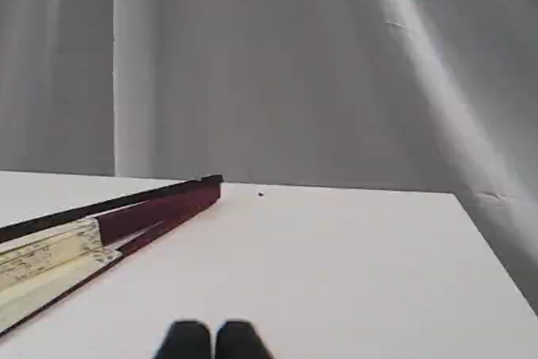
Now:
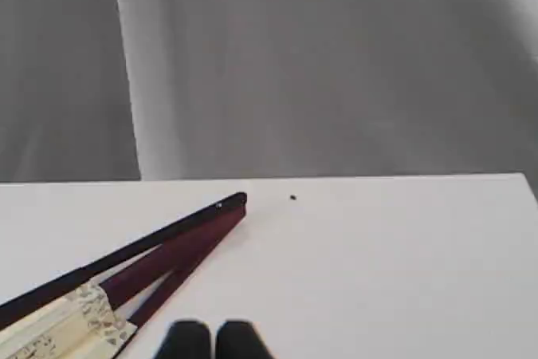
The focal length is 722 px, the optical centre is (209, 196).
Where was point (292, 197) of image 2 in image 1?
[259, 194]
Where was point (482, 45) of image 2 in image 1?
[431, 179]
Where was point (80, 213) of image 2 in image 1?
[77, 192]
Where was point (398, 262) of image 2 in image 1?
[347, 235]
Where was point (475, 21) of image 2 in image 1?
[424, 157]
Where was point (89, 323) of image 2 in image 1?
[81, 247]
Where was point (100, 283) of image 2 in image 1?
[93, 217]
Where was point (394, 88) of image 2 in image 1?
hidden
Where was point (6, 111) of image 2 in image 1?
out of view
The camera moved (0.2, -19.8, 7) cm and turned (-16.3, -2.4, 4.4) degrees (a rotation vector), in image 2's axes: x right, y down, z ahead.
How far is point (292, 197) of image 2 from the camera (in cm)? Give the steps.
Same point in image 1: (259, 194)
Lens distortion: small
Without the rotation = (259, 194) rotated by (16.3, 2.4, -4.4) degrees = (284, -23)
Parallax in y = -23 - 197 = -220 px
Pixels from centre = -23 - 196 = -219 px
Depth = (focal length · move down - pixels from centre · move ahead) / parallax = (722 · (-19.8) - (-219) · 7) / (-220) = (-14295.6 - (-1533)) / (-220) = -12762.6 / (-220) = 58.0 cm
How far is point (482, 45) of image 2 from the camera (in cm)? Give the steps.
Same point in image 1: (431, 179)
Lens distortion: small
Without the rotation = (431, 179) rotated by (16.3, 2.4, -4.4) degrees = (467, -55)
Parallax in y = -55 - 45 = -100 px
Pixels from centre = -55 - 196 = -251 px
Depth = (focal length · move down - pixels from centre · move ahead) / parallax = (722 · (-19.8) - (-251) · 7) / (-100) = (-14295.6 - (-1757)) / (-100) = -12538.6 / (-100) = 125.4 cm
